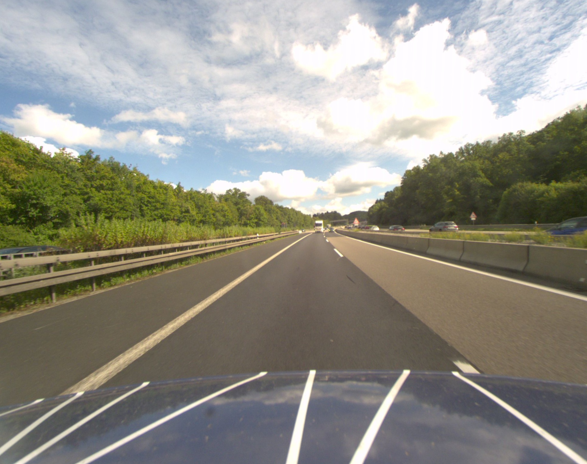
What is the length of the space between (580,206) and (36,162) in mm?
64192

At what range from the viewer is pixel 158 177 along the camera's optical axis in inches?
1946

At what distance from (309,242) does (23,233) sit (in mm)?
25146

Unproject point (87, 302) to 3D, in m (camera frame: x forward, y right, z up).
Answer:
(7.92, -5.50, -1.90)

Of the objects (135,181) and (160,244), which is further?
(135,181)

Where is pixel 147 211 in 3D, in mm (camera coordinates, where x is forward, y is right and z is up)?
(43858, -21868, 3041)

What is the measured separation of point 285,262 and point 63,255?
8.45 meters

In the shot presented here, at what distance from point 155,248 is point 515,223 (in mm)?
56878

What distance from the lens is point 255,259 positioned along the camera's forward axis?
1604cm

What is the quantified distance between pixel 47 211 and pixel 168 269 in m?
22.0

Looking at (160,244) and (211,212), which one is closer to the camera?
(160,244)

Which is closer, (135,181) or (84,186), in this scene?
(84,186)

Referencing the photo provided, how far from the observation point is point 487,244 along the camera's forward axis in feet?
35.5

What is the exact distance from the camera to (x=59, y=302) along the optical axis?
8.08m

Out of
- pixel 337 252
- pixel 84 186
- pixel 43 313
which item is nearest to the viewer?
pixel 43 313

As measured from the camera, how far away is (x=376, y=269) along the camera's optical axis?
35.0 ft

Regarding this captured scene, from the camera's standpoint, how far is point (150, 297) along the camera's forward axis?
25.4 ft

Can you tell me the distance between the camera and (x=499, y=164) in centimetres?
7449

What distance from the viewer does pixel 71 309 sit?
22.7ft

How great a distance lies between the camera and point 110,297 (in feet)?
26.1

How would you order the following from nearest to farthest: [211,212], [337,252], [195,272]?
[195,272]
[337,252]
[211,212]

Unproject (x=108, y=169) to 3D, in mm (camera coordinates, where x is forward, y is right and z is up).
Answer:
(36919, -23140, 7919)

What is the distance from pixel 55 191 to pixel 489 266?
34.2 m
